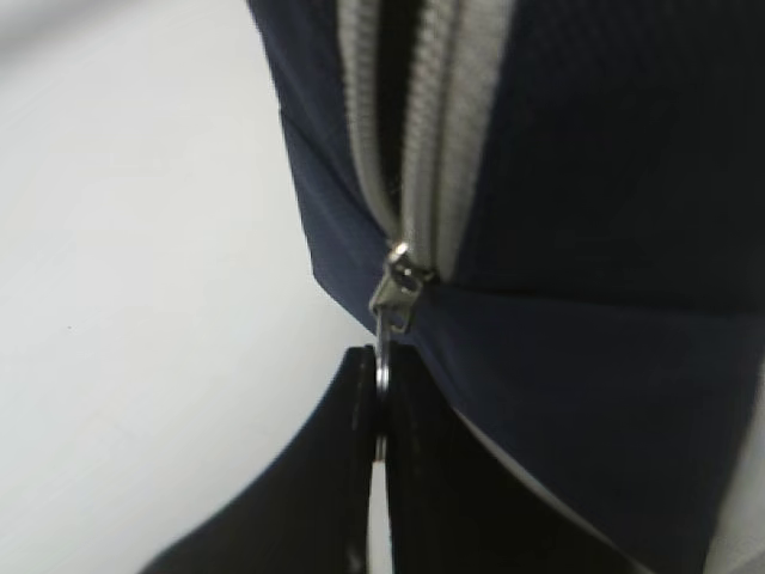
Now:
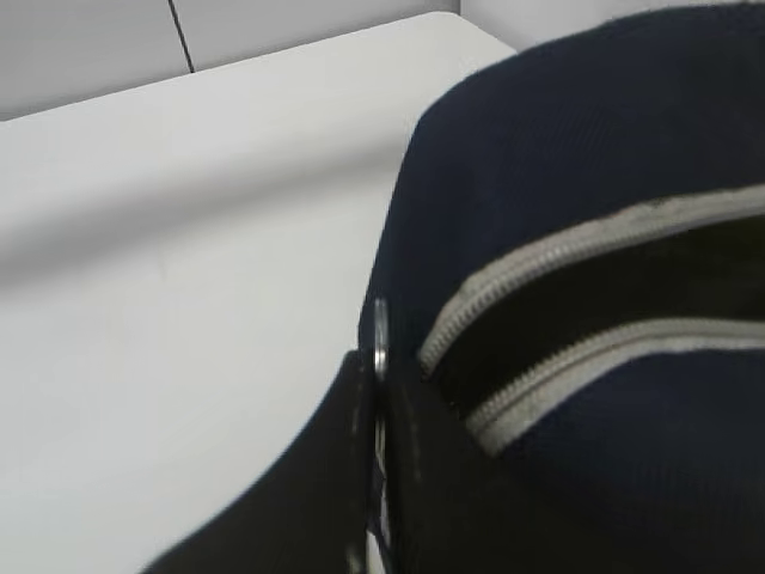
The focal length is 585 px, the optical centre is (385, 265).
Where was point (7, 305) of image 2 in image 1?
out of view
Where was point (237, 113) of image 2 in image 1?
out of view
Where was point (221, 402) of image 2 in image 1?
[104, 245]
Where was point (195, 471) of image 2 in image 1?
[100, 331]
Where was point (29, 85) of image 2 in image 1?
out of view
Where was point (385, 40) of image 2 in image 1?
out of view
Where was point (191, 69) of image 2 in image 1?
out of view
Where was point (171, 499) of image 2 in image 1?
[78, 373]
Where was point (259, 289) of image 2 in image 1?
[105, 114]
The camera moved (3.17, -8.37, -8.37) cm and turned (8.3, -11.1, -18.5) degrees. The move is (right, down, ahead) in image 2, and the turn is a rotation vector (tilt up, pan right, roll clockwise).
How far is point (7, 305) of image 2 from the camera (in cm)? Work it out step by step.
Same point in image 1: out of view, so can't triangulate
Depth ≈ 43.6 cm
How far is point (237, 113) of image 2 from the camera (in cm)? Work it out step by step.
Same point in image 1: out of view, so can't triangulate
Depth ≈ 64.0 cm
